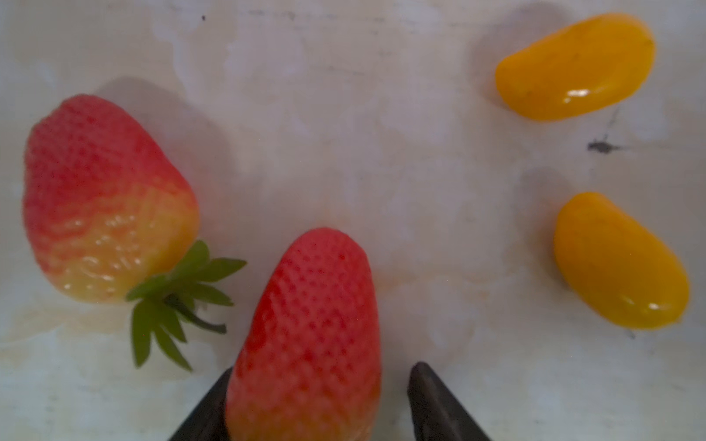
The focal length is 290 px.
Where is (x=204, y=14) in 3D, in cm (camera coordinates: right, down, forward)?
(-5.0, -6.5, 9.4)

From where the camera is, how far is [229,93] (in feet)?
0.309

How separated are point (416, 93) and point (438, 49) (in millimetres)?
16

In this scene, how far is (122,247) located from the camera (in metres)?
0.064

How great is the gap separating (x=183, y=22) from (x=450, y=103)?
0.306ft

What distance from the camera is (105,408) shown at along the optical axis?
3.50 inches

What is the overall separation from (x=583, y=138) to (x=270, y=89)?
10.5 cm

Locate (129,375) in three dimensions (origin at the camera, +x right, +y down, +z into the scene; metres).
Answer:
(-0.073, 0.047, 0.090)

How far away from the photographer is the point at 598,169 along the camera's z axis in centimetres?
10.5

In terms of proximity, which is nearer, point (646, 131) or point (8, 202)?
point (8, 202)

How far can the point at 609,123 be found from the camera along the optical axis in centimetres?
10.6

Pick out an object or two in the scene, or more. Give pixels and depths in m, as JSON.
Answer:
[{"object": "marbled tabletop", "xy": [370, 101], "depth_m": 0.099}]

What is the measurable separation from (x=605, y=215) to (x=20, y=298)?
0.597ft

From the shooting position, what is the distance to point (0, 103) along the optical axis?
87mm

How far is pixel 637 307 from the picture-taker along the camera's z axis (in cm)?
8.8

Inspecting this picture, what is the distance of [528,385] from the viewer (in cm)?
10.2
